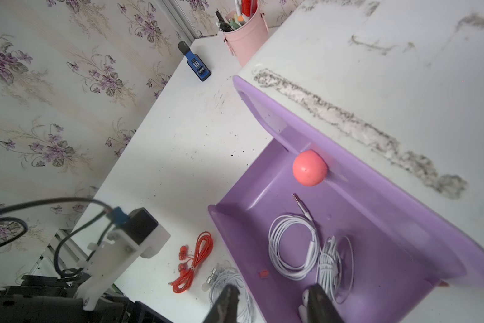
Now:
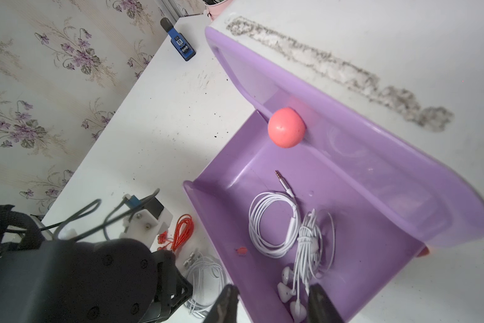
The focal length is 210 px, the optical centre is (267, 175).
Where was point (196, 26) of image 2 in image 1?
[211, 48]
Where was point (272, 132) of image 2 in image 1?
[297, 172]
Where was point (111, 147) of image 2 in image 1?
[133, 164]
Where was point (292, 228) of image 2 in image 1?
[312, 252]
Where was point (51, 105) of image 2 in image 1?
[79, 127]
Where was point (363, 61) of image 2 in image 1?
[383, 124]
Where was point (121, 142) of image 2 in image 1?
[142, 160]
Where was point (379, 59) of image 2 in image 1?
[398, 123]
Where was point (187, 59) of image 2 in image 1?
[203, 79]
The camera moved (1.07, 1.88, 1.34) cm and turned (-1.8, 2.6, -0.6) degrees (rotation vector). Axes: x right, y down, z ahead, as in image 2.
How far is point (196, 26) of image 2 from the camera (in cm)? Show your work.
Same point in image 1: (211, 48)
Lens distortion: small, but non-square pixels can throw off triangulation
Depth by eye ≈ 65.0 cm
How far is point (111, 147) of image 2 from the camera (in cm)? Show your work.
Same point in image 1: (133, 164)
Lens distortion: small
Without the rotation = (133, 164) rotated by (1.8, -2.6, 0.6) degrees = (119, 155)
Shift in x = 119 - 111 = 8 px, too small to triangulate
Depth by eye ≈ 54.8 cm
